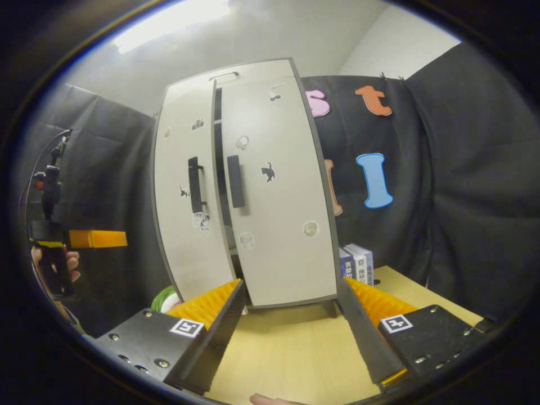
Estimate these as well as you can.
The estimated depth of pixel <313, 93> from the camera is 84.0 centimetres.
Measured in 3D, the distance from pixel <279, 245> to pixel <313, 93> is 95.9 centimetres.
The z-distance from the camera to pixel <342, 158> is 81.8 centimetres.
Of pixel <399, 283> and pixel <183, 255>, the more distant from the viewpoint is pixel <399, 283>.
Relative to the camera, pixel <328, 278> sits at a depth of 42.7 centimetres.
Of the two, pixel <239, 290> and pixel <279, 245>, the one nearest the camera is pixel <239, 290>.
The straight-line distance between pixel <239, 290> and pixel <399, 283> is 80.7 centimetres.
